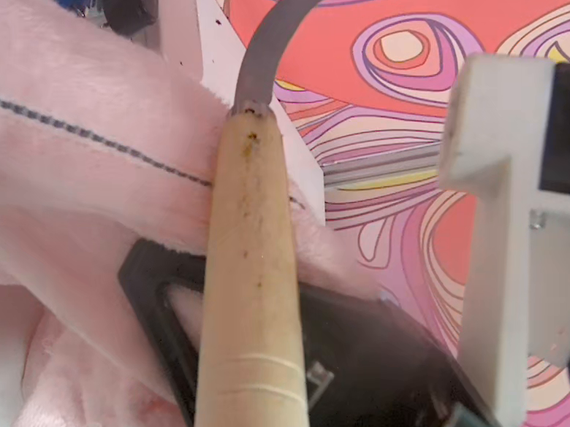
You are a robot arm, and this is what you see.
Between the surface at (318, 306) and the surface at (348, 63), the object deeper in the scene is the surface at (348, 63).
Weighing the surface at (392, 78) against the surface at (462, 159) for camera distance, the nearer is the surface at (462, 159).
Taking depth into account, the surface at (462, 159) and the surface at (318, 306) are five centimetres apart.
A string stretched from the surface at (466, 3) to the surface at (348, 63) would measure sixteen centimetres.
